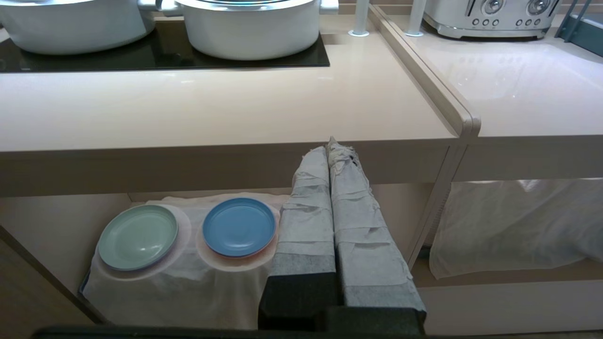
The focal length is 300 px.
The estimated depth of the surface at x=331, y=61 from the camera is 0.666 m.
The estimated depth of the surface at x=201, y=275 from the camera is 0.747 m.
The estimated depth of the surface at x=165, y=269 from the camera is 0.747 m.
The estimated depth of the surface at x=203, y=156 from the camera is 0.450 m.
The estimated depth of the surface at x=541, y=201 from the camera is 0.731 m.
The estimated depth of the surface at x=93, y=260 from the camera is 0.760 m.
